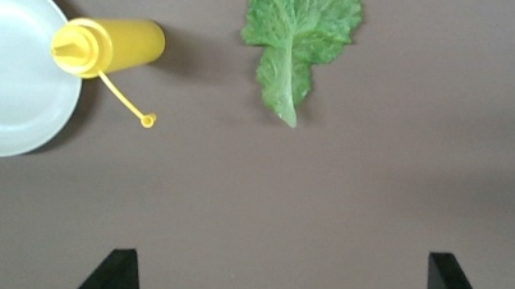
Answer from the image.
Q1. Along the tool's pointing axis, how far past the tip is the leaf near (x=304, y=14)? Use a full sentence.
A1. Depth-wise, along the approach, the leaf near (x=304, y=14) lies in front of the fingers by 35.6 cm.

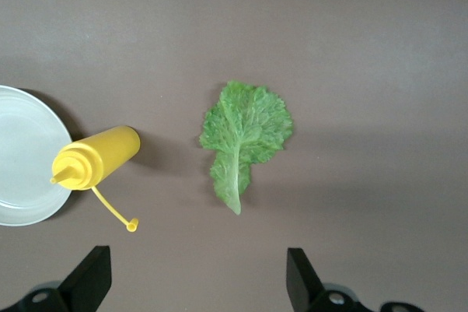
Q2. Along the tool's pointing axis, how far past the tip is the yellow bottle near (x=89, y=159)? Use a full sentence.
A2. Depth-wise, along the approach, the yellow bottle near (x=89, y=159) lies in front of the fingers by 12.1 cm.

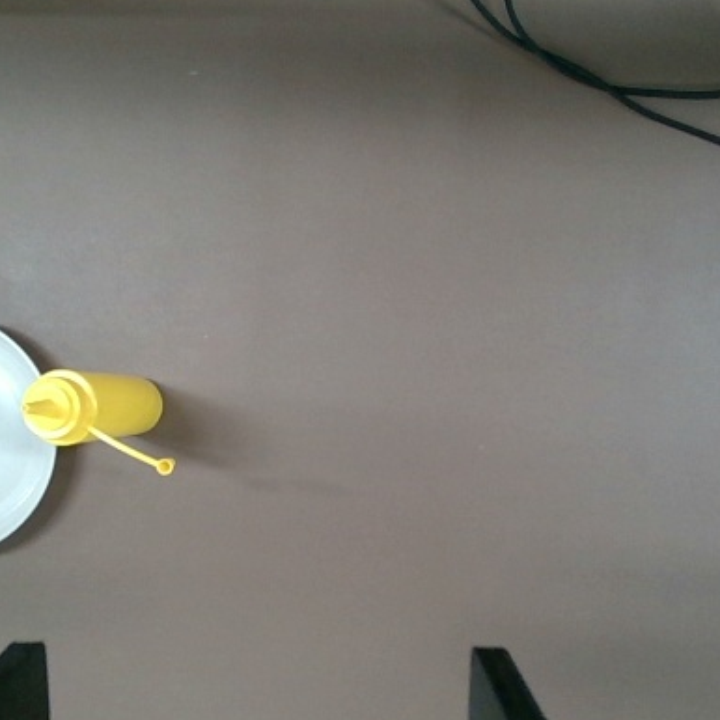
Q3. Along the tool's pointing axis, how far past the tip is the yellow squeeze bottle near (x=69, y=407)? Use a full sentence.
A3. Depth-wise, along the approach, the yellow squeeze bottle near (x=69, y=407) lies in front of the fingers by 28.1 cm.

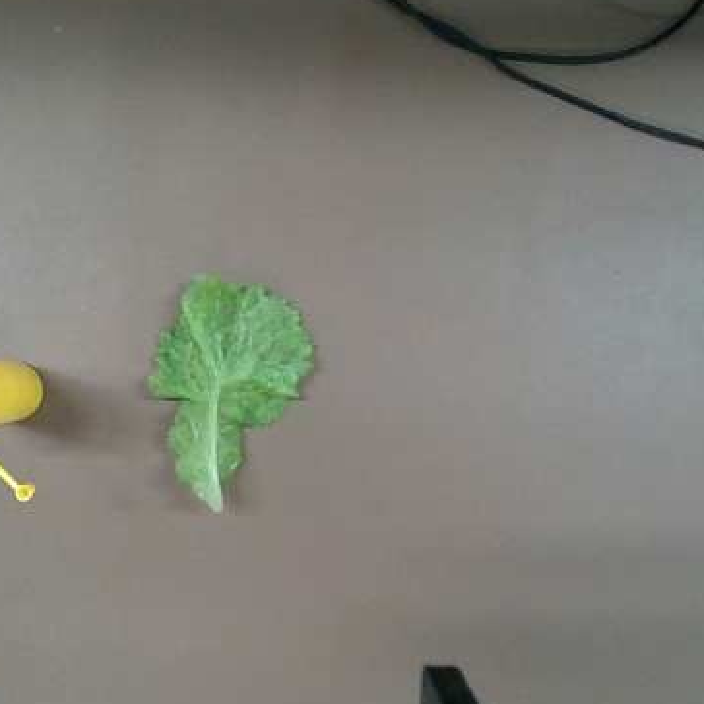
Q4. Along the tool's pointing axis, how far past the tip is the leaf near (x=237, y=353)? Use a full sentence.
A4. Depth-wise, along the approach, the leaf near (x=237, y=353) lies in front of the fingers by 41.3 cm.

